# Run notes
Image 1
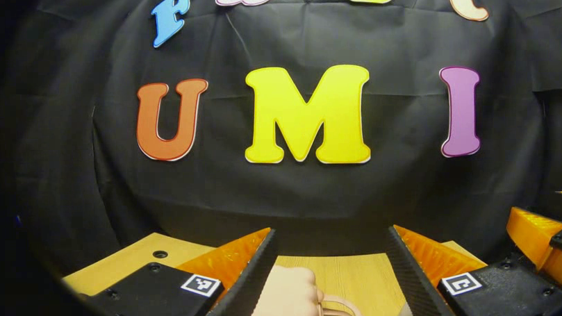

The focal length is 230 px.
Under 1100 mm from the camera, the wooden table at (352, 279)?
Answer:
yes
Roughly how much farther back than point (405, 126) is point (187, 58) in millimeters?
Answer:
117 mm
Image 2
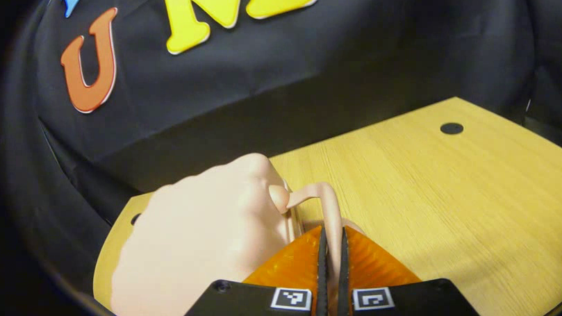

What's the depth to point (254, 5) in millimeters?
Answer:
317 mm
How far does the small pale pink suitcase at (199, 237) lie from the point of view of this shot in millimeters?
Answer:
145 mm
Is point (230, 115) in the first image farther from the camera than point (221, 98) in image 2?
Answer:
yes
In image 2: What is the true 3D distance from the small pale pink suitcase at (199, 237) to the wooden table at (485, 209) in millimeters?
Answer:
320 mm
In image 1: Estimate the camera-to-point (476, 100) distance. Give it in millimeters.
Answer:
435 mm
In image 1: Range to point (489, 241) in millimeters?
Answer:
452 mm
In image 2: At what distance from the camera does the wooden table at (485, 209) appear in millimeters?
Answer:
187 mm
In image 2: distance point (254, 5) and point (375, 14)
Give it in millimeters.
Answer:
239 mm
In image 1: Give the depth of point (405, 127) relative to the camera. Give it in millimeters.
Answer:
484 mm
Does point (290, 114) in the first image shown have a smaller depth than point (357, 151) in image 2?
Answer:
no
